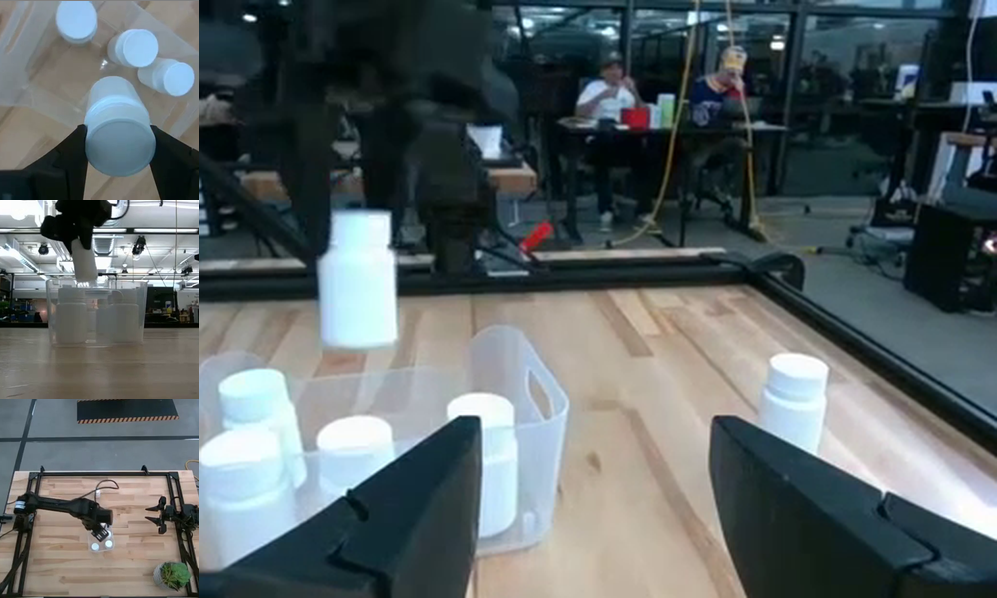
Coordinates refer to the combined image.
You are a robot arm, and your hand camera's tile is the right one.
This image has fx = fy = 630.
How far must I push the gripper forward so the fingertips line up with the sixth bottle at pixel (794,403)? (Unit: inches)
10.3 inches.
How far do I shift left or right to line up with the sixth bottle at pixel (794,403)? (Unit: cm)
Right by 14.4 centimetres.
